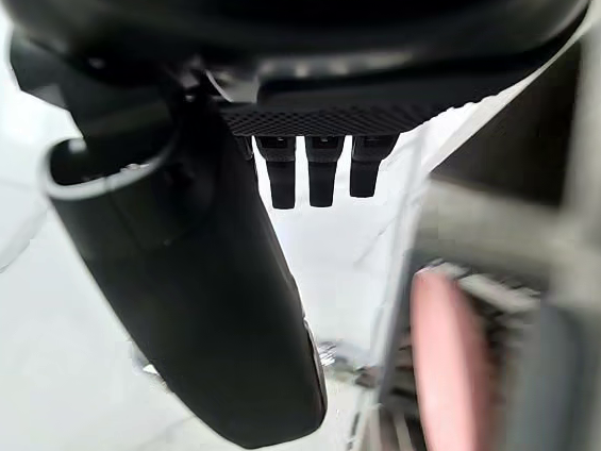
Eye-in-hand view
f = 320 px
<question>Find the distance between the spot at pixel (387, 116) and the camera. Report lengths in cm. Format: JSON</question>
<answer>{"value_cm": 6.6}</answer>
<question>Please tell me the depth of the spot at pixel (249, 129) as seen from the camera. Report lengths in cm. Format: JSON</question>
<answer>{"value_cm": 7.6}</answer>
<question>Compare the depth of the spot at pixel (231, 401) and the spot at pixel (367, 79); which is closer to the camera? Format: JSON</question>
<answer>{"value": "spot at pixel (367, 79)"}</answer>
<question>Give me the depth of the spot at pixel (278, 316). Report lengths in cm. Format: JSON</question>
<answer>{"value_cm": 6.8}</answer>
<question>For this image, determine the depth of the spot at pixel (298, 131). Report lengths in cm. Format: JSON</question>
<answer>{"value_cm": 7.9}</answer>
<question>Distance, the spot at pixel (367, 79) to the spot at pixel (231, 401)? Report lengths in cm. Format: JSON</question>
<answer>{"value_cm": 7.3}</answer>
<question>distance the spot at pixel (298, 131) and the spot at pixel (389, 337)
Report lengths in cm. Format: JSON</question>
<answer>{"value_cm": 36.6}</answer>
